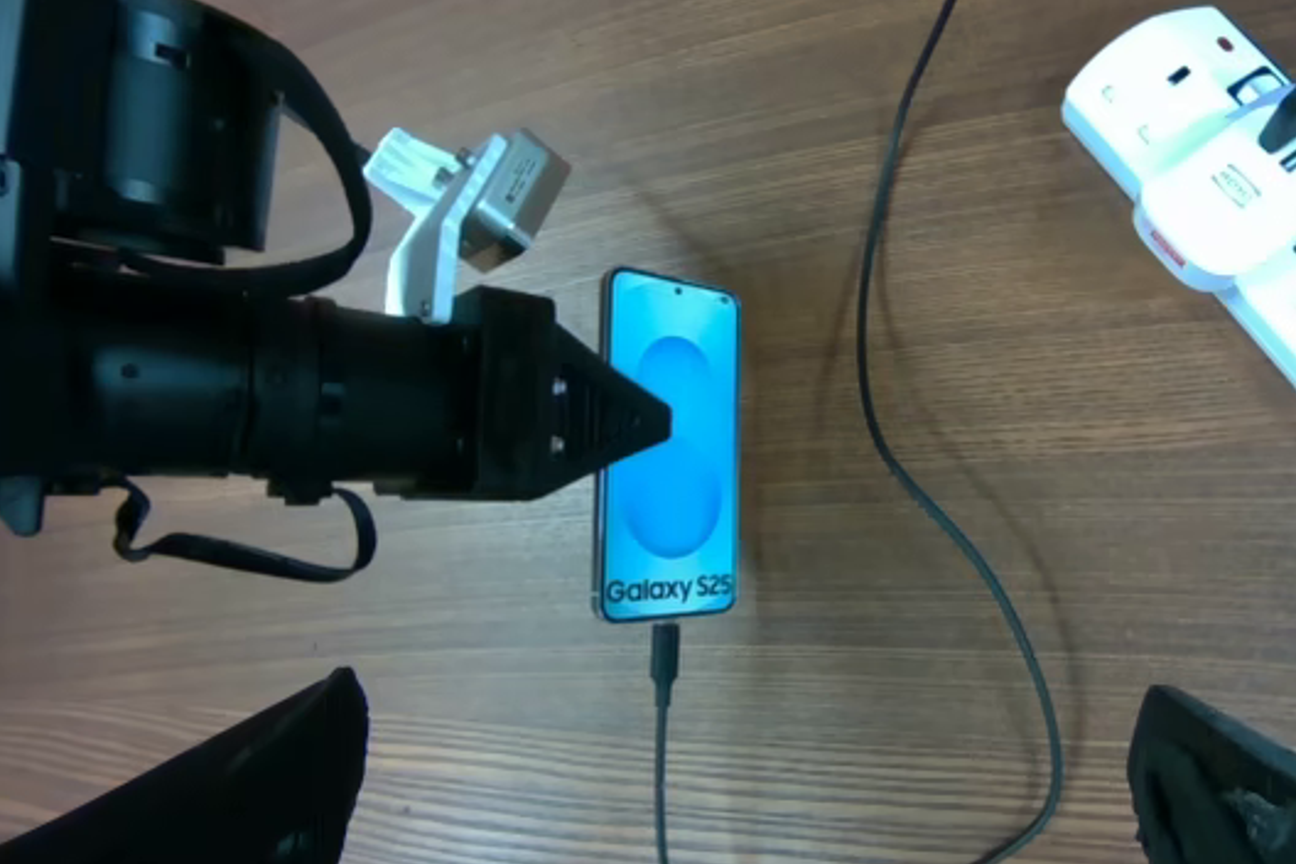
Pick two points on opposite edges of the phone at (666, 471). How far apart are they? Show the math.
Physical size: about 14.6 cm
Opposite edges: (665, 617), (669, 279)
Size in the image = sqrt((669 - 665)^2 + (617 - 279)^2) = 338 px
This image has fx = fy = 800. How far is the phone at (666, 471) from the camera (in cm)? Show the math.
Distance from the camera = focal length * physical size / size in the image = 800 * 14.6 / 338 = 34.6 cm
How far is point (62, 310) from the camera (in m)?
0.185
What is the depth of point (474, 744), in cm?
41.6
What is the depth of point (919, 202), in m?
0.363
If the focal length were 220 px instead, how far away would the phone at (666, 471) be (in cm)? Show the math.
Distance from the camera = focal length * physical size / size in the image = 220 * 14.6 / 338 = 9.5 cm
